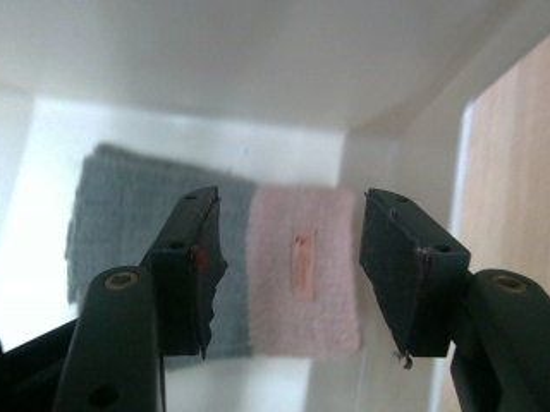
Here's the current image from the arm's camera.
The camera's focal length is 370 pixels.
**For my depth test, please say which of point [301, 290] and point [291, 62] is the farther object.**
Point [301, 290].

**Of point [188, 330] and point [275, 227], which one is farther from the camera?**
Point [275, 227].

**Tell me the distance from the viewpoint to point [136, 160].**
22.4 cm.

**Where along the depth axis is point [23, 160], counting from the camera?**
22.9 cm.

